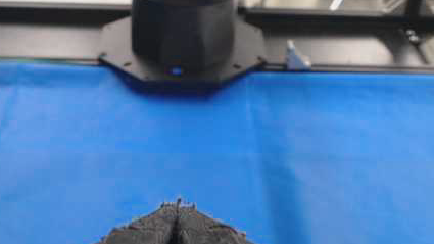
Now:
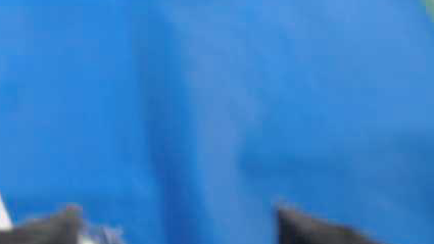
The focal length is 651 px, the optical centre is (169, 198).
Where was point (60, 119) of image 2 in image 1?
out of view
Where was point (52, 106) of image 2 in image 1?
out of view
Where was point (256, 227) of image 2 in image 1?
out of view
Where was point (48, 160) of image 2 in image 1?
out of view
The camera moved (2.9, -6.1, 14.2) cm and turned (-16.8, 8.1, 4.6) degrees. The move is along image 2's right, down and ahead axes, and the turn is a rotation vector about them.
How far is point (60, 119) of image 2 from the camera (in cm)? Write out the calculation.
Match in image 1: out of view, so can't triangulate
Depth by eye ≈ 44.8 cm
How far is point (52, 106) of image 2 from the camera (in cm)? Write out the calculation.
Match in image 1: out of view, so can't triangulate
Depth by eye ≈ 45.6 cm
